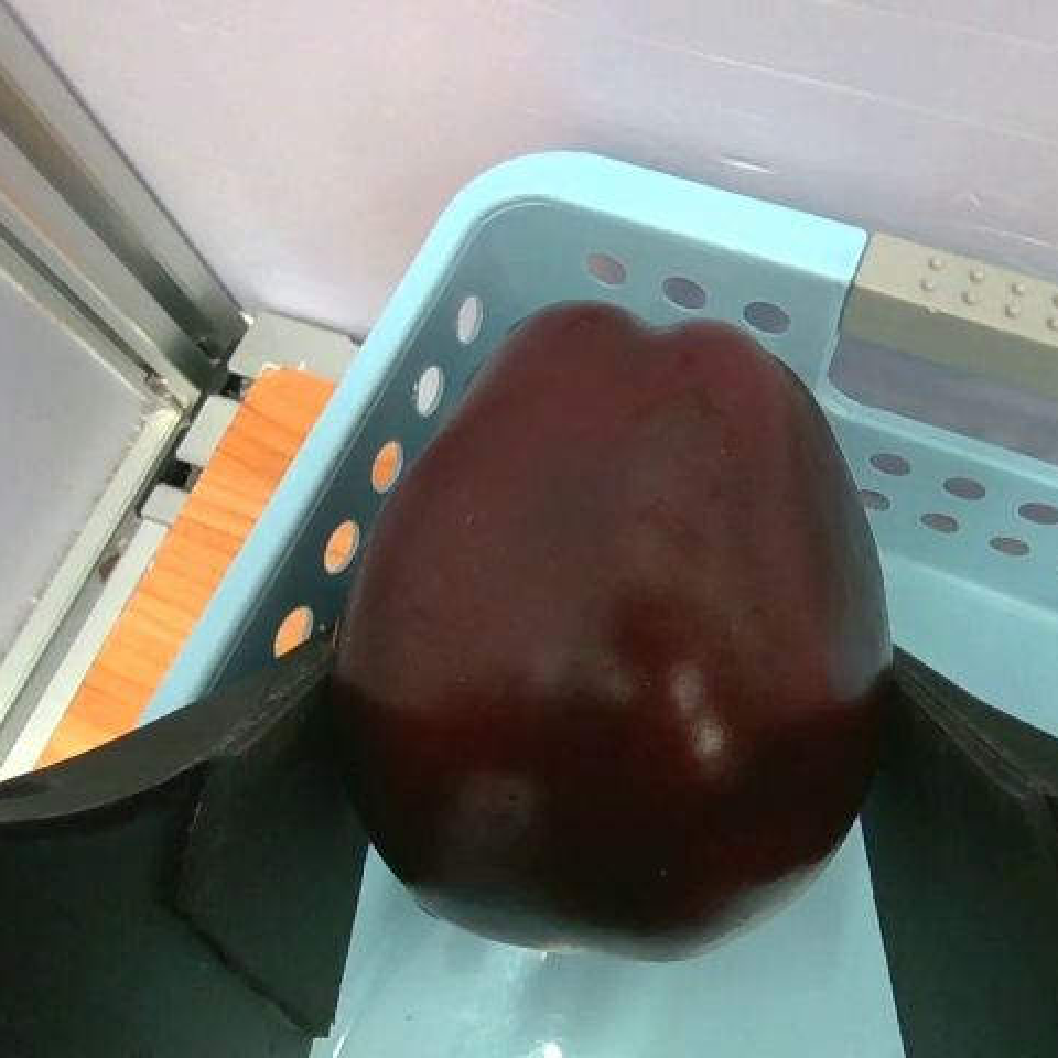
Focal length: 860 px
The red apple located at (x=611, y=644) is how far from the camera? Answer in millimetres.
87 mm
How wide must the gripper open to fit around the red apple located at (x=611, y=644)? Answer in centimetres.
6.7 cm
